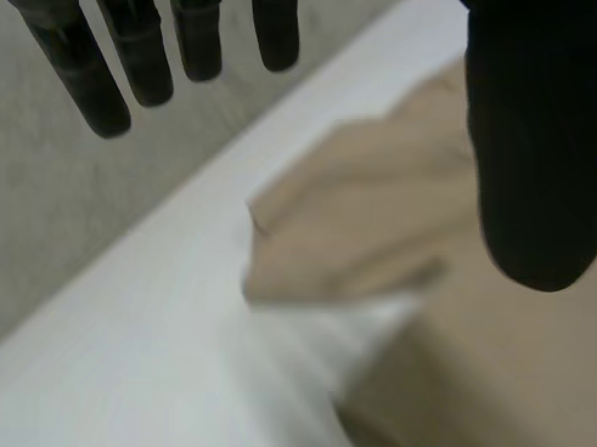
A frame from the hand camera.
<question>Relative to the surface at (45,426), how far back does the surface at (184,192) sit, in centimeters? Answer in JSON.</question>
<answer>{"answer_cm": 28.5}</answer>
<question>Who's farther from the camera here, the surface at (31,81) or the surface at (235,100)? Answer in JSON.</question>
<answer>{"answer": "surface at (235,100)"}</answer>
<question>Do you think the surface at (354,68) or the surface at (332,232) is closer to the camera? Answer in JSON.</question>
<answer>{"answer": "surface at (332,232)"}</answer>
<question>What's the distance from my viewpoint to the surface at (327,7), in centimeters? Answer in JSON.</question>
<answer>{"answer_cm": 78.6}</answer>
